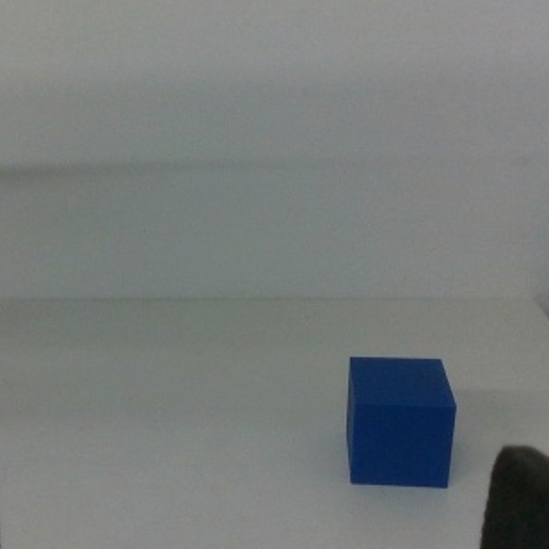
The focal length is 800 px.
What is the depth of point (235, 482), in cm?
43.7
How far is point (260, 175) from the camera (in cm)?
62.4
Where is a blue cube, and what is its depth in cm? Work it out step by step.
Pixel: (400, 398)
Endpoints: (398, 484), (403, 359)
Span in pixels = sqrt((403 - 398)^2 + (484 - 359)^2) = 125 px
Physical span ≈ 6.9 cm
Depth = focal length * physical span / span in pixels = 800 * 6.9 / 125 = 44.2 cm
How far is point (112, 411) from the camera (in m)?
0.509
